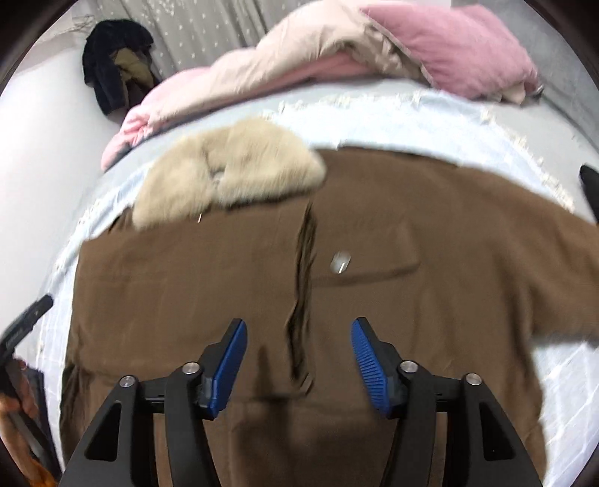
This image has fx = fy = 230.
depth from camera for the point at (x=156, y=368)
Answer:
About 16.6 centimetres.
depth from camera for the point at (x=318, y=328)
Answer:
About 15.8 centimetres.
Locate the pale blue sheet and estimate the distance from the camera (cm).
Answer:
(x=431, y=124), 29.5 centimetres
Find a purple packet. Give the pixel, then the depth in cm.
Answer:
I can't tell, because I don't see any purple packet.
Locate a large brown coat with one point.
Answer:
(x=374, y=240)
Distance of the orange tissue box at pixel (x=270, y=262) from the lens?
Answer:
No orange tissue box in view, so I can't say.
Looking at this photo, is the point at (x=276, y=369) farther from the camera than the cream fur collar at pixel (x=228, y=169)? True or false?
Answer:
False.
